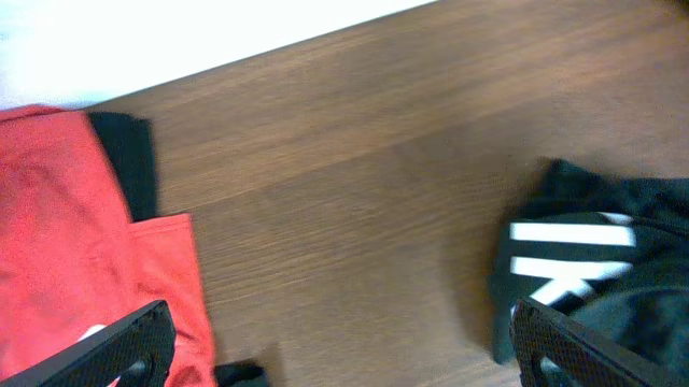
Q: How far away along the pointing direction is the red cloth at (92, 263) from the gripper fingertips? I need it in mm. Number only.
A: 195
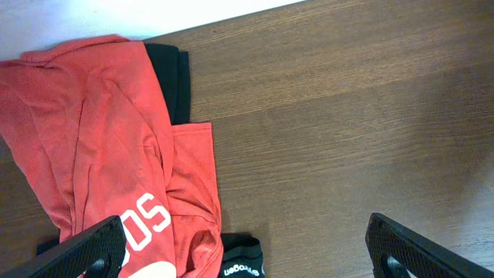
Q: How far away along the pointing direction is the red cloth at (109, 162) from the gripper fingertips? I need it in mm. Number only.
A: 220
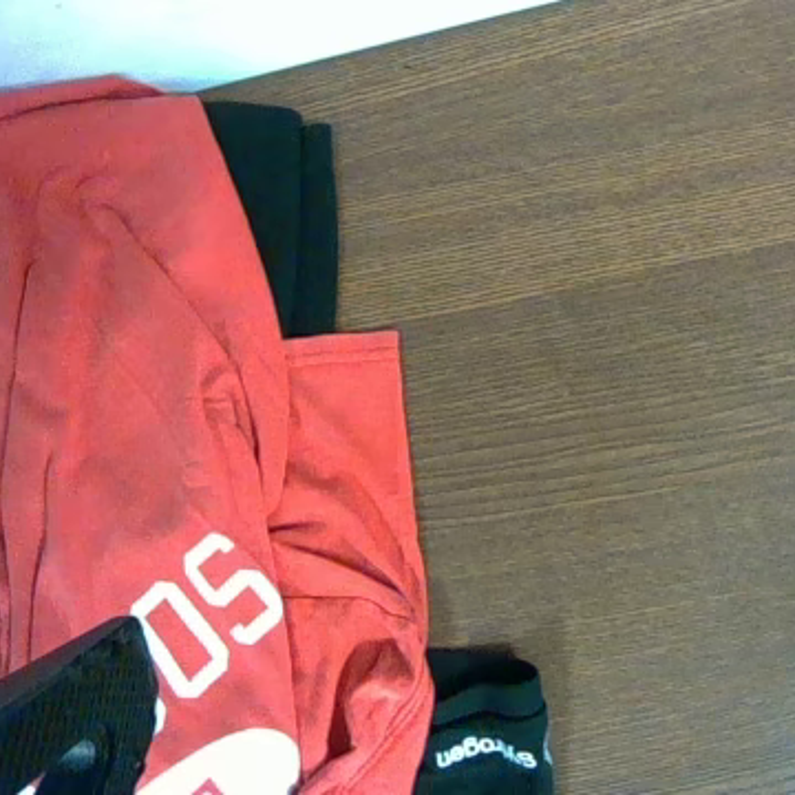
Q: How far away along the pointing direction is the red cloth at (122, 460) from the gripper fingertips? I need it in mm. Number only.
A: 217
